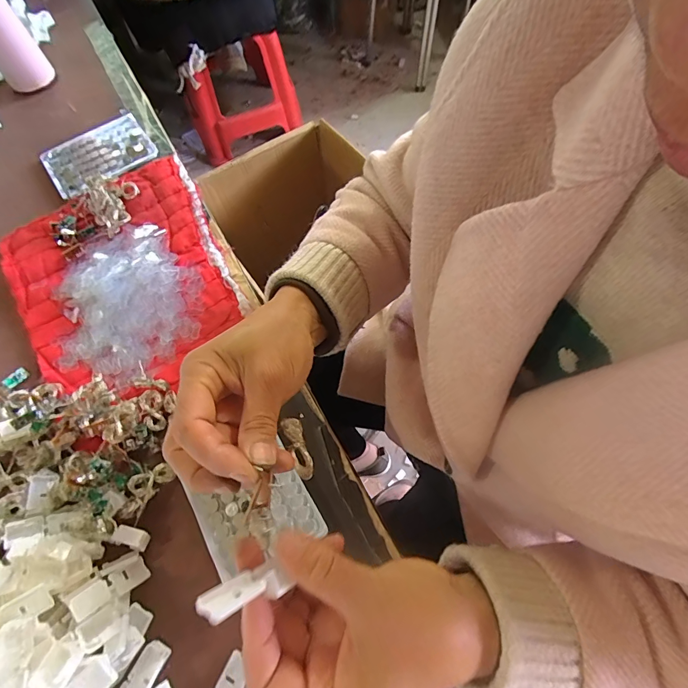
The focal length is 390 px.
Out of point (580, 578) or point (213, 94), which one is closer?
point (580, 578)

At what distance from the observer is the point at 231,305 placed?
420 millimetres

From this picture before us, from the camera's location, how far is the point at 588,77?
0.596ft

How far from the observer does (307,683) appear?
0.595ft

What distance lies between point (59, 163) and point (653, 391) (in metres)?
0.665

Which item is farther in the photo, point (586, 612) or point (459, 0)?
point (459, 0)

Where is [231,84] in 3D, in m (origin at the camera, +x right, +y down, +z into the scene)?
(-0.437, -1.013, 1.524)

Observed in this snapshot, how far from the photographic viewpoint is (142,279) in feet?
1.389

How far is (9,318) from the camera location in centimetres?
42.3

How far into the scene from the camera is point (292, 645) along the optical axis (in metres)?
0.201

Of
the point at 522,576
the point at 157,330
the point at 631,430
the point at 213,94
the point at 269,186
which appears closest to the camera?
the point at 631,430

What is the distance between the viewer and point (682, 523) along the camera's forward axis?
0.180m

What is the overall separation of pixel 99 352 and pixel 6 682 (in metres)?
0.258

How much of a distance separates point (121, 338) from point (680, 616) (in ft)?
1.591

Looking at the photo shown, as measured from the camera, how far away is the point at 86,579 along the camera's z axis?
30.7 cm

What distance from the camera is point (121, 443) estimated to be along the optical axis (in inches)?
13.72

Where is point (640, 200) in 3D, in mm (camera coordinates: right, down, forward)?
(127, -61, 167)

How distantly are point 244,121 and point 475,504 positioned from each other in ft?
4.608

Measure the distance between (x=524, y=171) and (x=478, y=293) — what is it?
7.5 centimetres

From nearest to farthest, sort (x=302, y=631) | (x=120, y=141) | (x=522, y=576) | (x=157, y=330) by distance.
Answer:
(x=302, y=631)
(x=522, y=576)
(x=157, y=330)
(x=120, y=141)

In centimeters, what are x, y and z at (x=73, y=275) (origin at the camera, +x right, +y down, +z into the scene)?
(-29.7, -7.5, 42.8)

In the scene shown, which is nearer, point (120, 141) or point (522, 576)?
point (522, 576)

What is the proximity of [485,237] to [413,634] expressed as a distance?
0.200m
